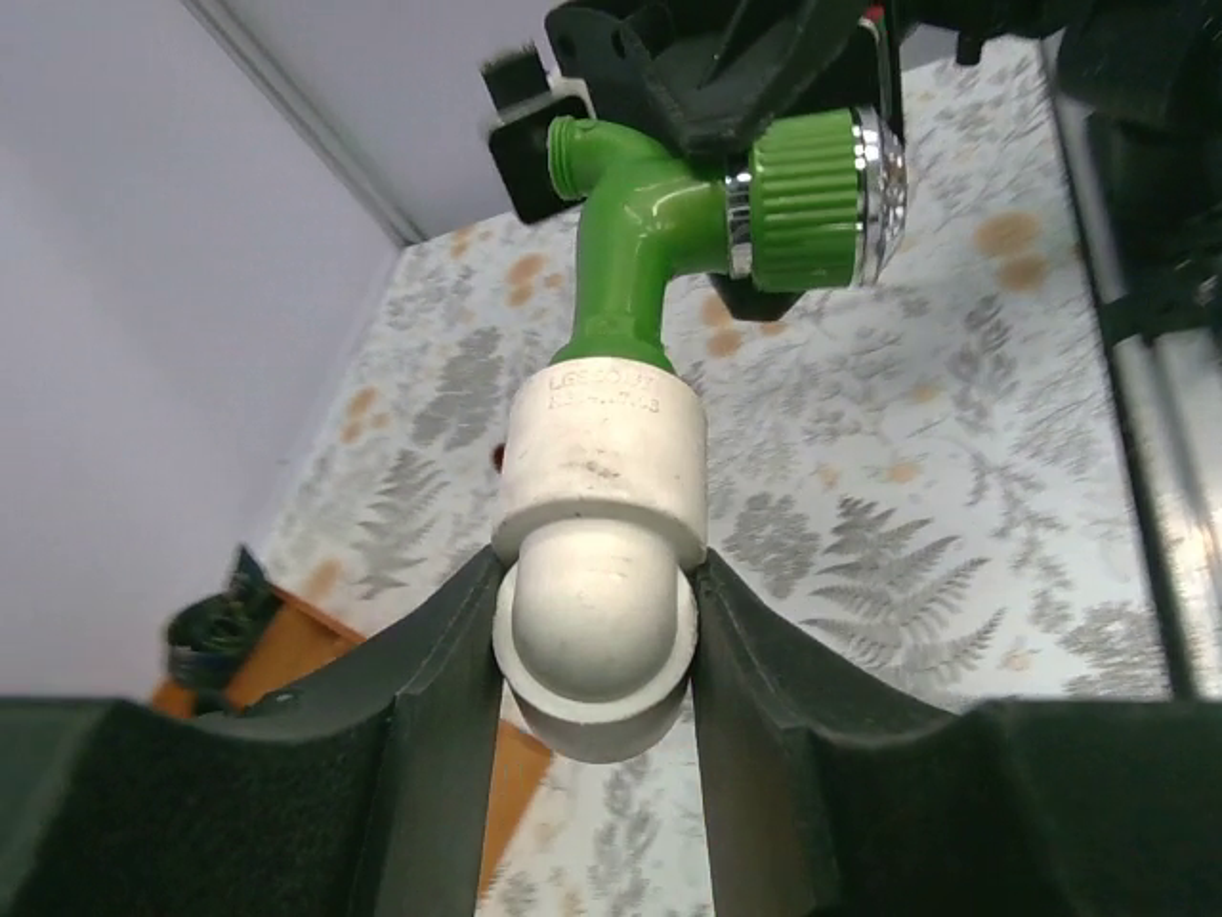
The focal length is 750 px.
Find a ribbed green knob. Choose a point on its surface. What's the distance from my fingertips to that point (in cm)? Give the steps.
Where the fingertips would meet: pixel (596, 561), depth: about 14.9 cm
Ribbed green knob: pixel (804, 163), depth: about 15.1 cm
Ahead = object depth - fingertip depth = 15.1 - 14.9 = 0.2 cm
Right of the fingertips: about 4.2 cm
Down from the fingertips: about -8.1 cm
Straight-line distance = sqrt(ahead^2 + right^2 + down^2) = sqrt(0.2^2 + 4.2^2 + (-8.1)^2) = 9.1 cm
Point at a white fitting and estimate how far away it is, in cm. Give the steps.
Pixel: (600, 530)
Opposite edges: (599, 358), (599, 761)
Size in pixels = 761 - 358 = 403 px
Physical size: about 6.6 cm
Distance = focal length * physical size / size in pixels = 750 * 6.6 / 403 = 12.3 cm
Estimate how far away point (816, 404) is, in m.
0.490
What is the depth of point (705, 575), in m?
0.125
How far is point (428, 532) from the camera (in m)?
0.608
